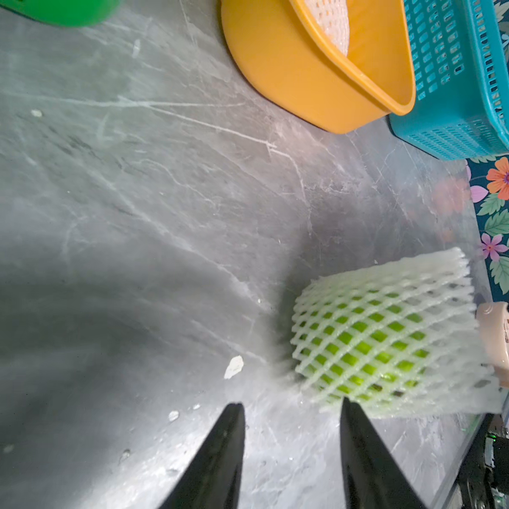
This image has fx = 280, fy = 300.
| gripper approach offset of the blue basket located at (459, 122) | 274 millimeters |
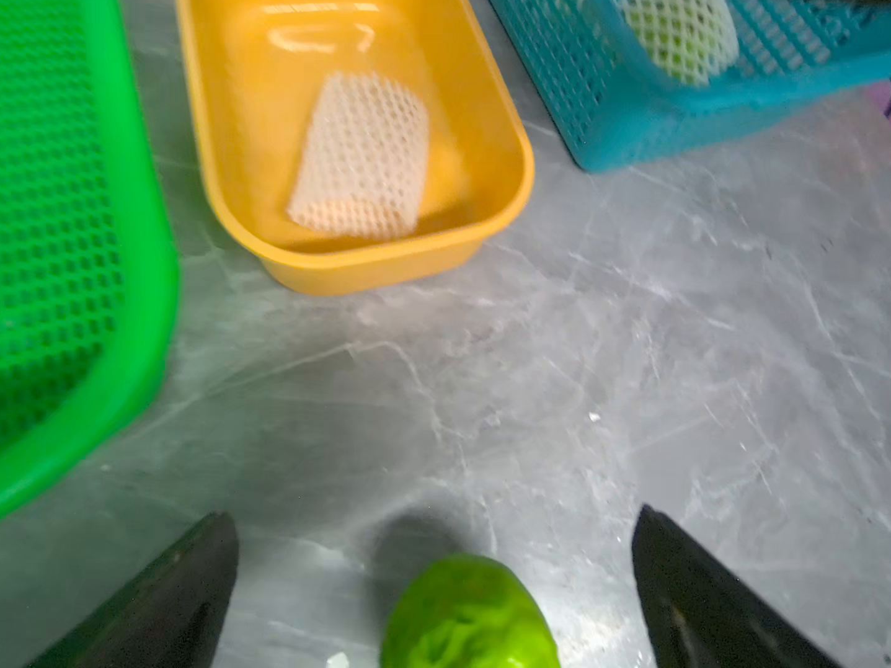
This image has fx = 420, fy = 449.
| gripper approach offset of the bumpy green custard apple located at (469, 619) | 17 millimeters |
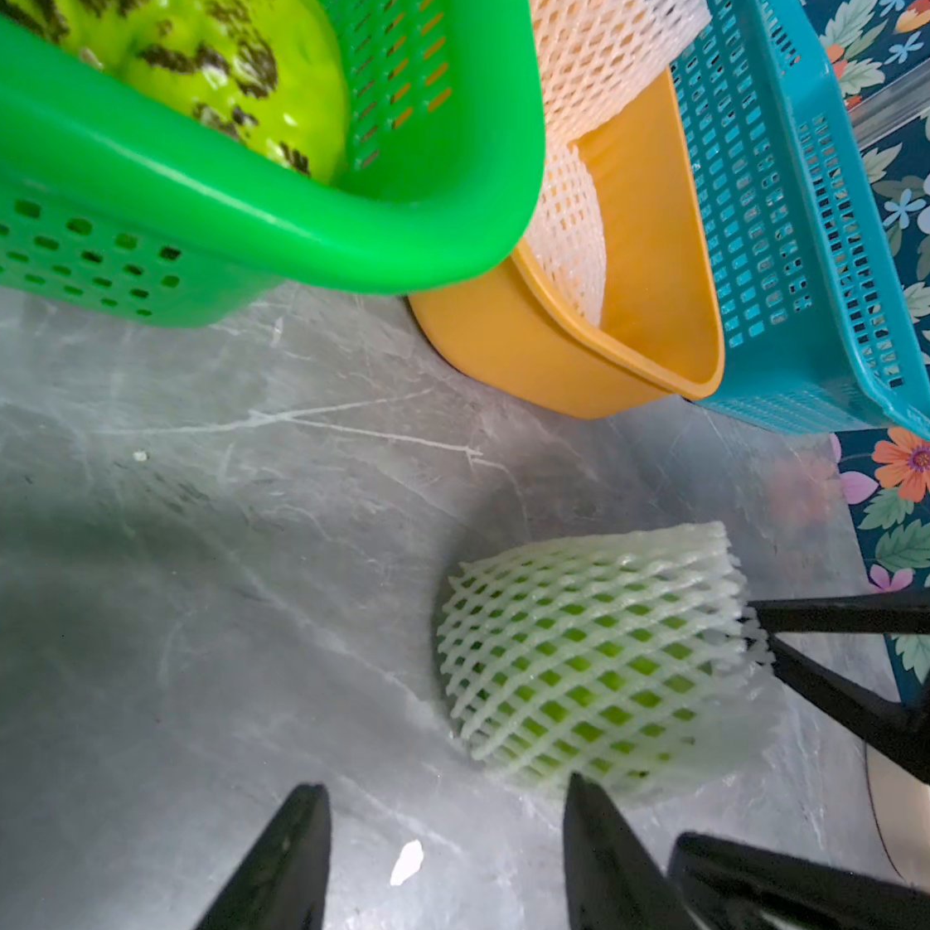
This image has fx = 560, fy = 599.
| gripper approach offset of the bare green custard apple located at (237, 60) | 66 millimeters |
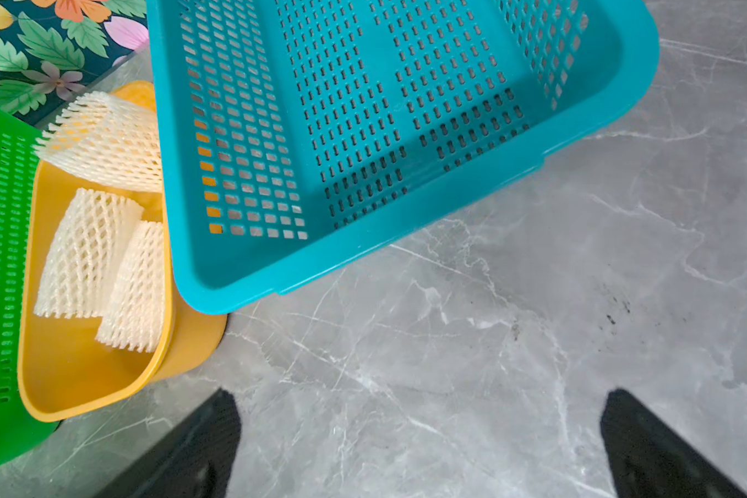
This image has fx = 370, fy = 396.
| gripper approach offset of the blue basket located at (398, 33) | 283 millimeters |
